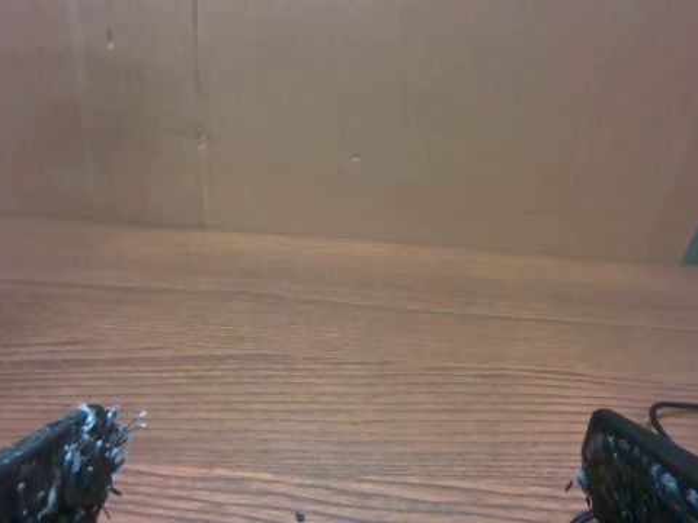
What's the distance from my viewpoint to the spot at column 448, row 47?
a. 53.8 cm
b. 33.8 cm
a.
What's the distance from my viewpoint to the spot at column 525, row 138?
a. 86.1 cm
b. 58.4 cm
b.
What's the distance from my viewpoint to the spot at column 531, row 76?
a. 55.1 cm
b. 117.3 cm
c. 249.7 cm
a.
